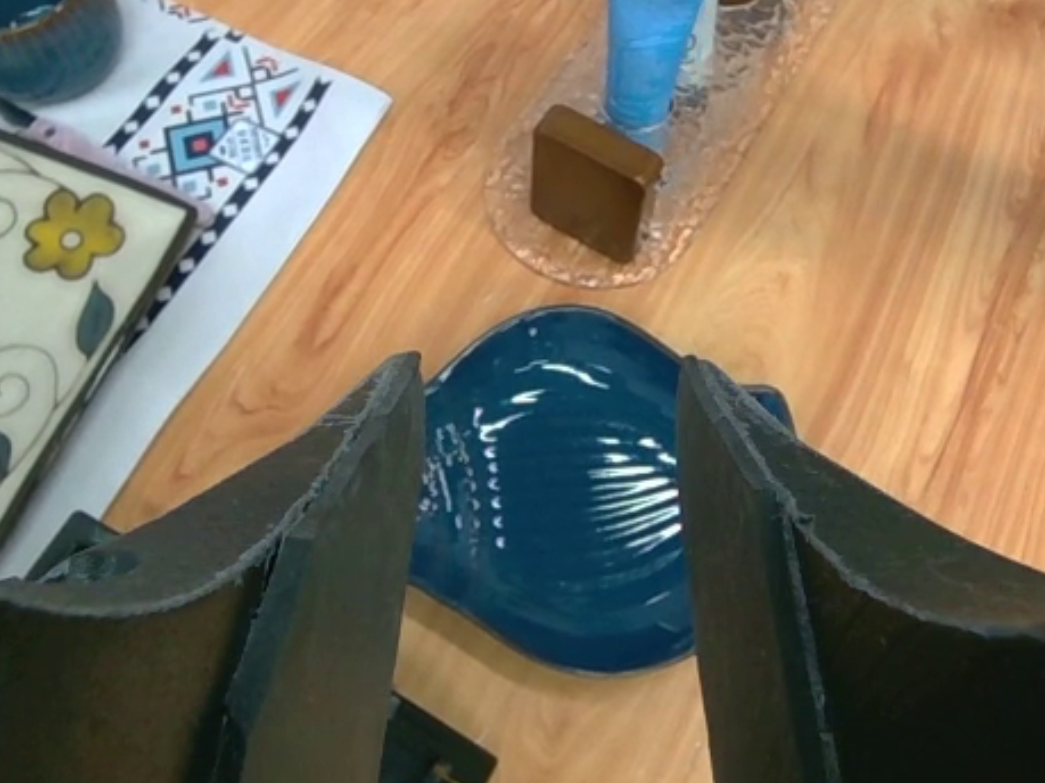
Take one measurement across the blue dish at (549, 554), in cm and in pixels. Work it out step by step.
Physical size ≈ 15.5 cm
Opposite edges: (535, 310), (556, 666)
Size in the image = √((556 - 535)² + (666 - 310)²) = 357 px
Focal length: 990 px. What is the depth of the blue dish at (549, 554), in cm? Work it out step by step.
Depth = focal length × physical size / size in the image = 990 × 15.5 / 357 = 43.0 cm
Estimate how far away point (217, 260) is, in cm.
49.7
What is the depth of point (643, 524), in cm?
42.7
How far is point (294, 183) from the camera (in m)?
0.519
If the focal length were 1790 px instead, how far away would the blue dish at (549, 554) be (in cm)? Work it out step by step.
Depth = focal length × physical size / size in the image = 1790 × 15.5 / 357 = 77.7 cm
